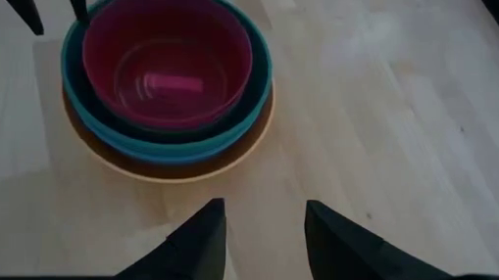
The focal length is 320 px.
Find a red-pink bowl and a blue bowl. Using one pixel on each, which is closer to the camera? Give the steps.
Red-pink bowl: at (168, 52), depth ≈ 27.3 cm
Blue bowl: at (116, 133), depth ≈ 20.1 cm
Compare the depths: 20.1 < 27.3
Answer: blue bowl
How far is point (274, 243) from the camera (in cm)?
28.6
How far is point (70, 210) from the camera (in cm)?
26.6
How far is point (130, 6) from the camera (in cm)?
24.7
